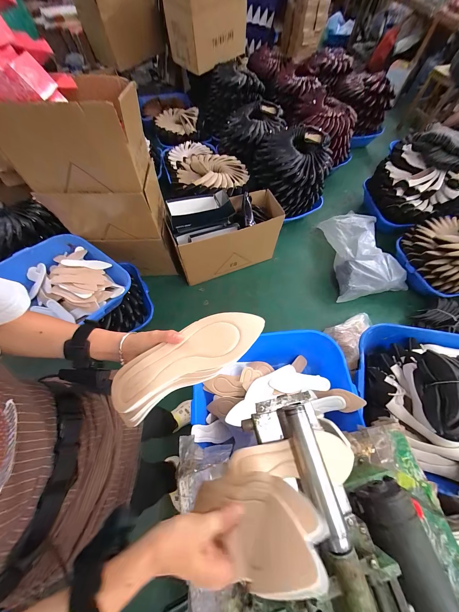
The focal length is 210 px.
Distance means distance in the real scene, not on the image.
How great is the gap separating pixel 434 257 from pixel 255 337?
5.433 ft

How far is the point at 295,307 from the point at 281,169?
0.921 m

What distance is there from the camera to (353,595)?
26.0cm

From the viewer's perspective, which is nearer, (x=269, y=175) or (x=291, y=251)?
(x=269, y=175)

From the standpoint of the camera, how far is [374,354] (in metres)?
0.922

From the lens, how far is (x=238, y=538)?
0.244 m

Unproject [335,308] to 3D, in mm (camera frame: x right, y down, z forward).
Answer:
(730, 19, 1429)

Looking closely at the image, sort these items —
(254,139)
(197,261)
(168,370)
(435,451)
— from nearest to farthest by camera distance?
(168,370), (435,451), (197,261), (254,139)

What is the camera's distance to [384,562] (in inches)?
11.51

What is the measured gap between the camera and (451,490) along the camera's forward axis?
0.637 meters

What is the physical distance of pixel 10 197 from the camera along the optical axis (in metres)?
1.465

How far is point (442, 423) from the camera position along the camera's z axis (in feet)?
1.905

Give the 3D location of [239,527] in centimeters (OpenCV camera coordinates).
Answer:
(1.2, 26.9, 25.2)

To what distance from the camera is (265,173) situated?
1.392m

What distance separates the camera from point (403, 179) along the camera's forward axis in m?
1.476

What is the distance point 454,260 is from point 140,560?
187.1 cm

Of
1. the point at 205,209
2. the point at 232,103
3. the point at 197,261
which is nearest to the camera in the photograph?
the point at 205,209

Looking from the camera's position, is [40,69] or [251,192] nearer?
[40,69]

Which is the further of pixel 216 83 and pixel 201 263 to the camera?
pixel 216 83

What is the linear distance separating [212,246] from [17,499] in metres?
1.212

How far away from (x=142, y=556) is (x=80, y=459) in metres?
0.178

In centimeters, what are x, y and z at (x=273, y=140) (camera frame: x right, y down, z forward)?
(26.7, -101.2, 127.1)

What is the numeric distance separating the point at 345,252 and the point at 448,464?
4.049 ft
